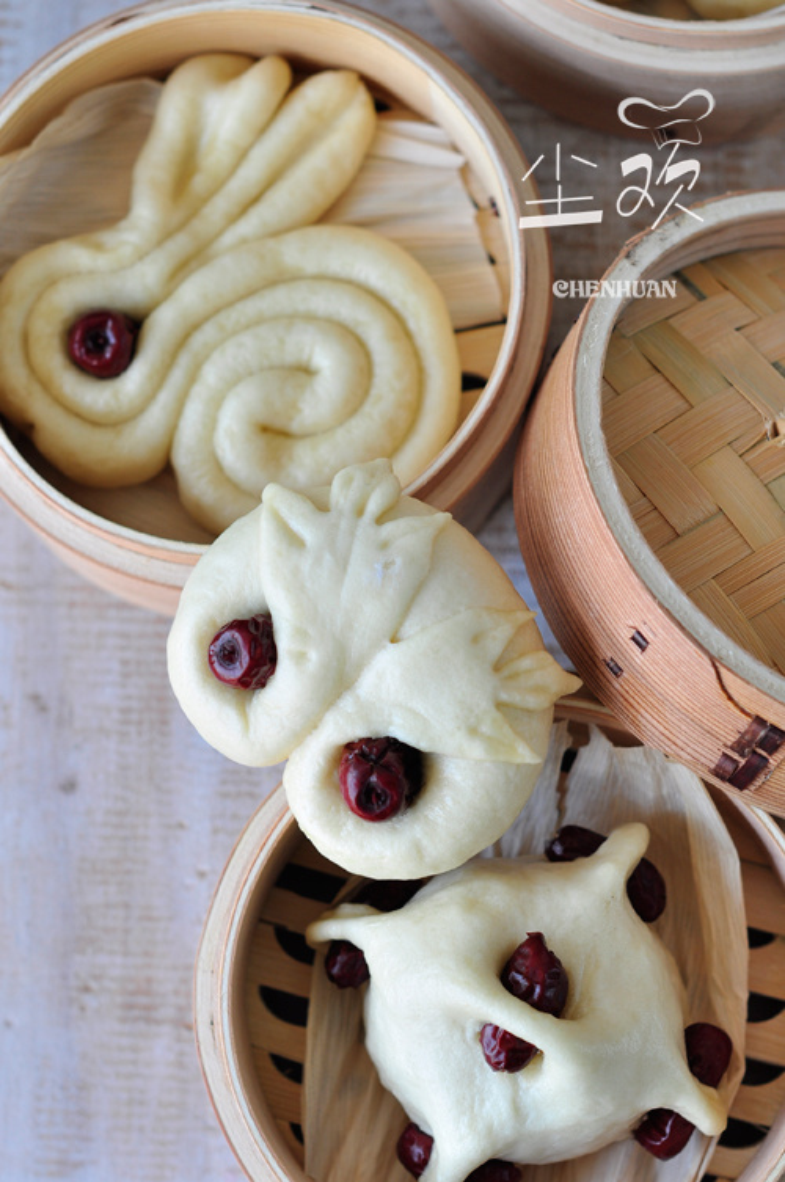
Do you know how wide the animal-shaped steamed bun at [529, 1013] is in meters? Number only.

0.113

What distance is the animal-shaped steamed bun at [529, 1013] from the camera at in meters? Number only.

0.395

